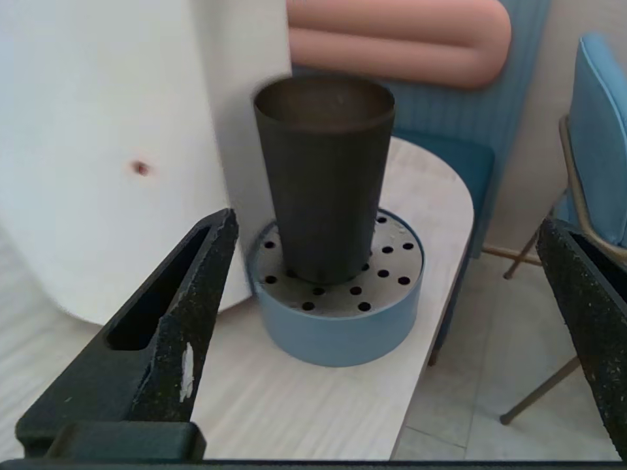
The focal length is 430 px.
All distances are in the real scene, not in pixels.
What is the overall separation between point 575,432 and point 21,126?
1.160 m

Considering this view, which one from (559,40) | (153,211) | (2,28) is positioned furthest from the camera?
(559,40)

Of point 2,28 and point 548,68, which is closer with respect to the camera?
point 2,28

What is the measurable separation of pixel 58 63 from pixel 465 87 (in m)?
1.063

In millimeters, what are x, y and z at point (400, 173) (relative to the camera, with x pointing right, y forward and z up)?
(104, 503, 73)

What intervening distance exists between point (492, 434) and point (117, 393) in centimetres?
107.6

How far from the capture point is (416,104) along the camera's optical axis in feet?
3.886

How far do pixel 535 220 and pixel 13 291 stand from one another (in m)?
1.307

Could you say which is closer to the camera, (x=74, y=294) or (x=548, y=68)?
(x=74, y=294)

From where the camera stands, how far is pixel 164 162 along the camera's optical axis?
0.800 ft

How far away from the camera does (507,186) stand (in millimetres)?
1243

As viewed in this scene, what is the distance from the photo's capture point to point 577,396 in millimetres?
994

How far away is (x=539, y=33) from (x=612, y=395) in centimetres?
110.9

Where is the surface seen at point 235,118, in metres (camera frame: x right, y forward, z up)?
(-0.046, 0.259, 0.070)

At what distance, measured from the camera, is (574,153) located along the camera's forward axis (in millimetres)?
787

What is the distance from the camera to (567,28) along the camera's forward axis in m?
0.940

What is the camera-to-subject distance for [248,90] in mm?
261

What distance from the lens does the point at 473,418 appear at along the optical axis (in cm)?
97.9

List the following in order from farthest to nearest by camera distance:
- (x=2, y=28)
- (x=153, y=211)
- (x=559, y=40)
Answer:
(x=559, y=40)
(x=153, y=211)
(x=2, y=28)

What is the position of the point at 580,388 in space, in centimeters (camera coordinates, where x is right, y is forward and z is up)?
(67.9, 101.1, -39.3)

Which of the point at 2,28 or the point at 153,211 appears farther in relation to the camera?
the point at 153,211

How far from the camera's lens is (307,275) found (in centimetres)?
28.9

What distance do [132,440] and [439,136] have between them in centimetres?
126.0
